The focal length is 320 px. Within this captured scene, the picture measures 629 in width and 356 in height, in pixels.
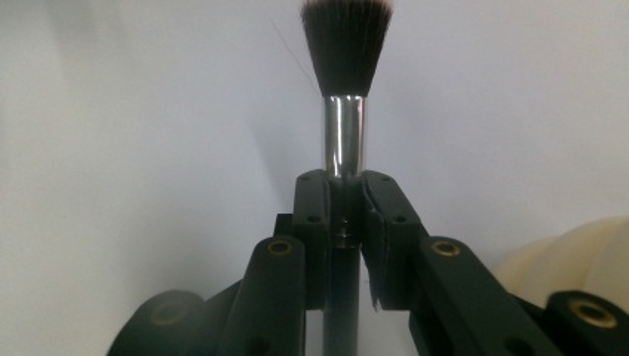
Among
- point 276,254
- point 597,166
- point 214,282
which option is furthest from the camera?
point 597,166

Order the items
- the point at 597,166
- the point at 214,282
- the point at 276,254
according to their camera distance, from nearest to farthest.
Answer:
the point at 276,254 < the point at 214,282 < the point at 597,166

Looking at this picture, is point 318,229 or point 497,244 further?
point 497,244

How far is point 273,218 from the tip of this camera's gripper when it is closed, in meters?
0.069

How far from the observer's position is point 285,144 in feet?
0.627

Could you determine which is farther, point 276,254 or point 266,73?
point 266,73

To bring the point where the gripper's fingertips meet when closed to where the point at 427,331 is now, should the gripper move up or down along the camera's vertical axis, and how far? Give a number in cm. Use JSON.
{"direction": "down", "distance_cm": 2.3}

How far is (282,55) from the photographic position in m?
0.218

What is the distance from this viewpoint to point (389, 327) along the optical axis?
15.1 centimetres

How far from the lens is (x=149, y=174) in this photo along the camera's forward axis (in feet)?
0.605

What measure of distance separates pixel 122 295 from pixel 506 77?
25.9 cm

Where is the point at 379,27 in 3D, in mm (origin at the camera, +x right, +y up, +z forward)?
(16, 36, 76)

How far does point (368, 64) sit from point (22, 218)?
0.203m

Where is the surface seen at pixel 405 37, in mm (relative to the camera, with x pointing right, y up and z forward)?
(64, 98, 224)

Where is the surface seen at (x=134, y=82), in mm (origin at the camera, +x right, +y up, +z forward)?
(-118, 63, 211)

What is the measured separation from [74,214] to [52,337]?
6.1 centimetres

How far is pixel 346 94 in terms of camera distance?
0.261ft

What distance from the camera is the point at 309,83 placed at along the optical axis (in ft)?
0.685

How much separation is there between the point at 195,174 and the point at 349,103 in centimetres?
13.0

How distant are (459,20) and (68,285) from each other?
0.292 m

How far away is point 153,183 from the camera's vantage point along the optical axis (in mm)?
182

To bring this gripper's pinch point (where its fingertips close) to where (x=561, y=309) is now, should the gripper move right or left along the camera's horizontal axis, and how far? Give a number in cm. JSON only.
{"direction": "right", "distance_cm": 3.4}

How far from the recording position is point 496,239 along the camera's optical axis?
167 mm

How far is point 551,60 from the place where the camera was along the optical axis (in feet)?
0.704

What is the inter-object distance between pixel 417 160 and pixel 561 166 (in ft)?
0.270

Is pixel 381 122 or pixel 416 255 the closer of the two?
pixel 416 255

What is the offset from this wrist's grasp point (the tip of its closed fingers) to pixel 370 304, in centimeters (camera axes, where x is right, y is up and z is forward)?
(1.8, -5.2, 4.2)
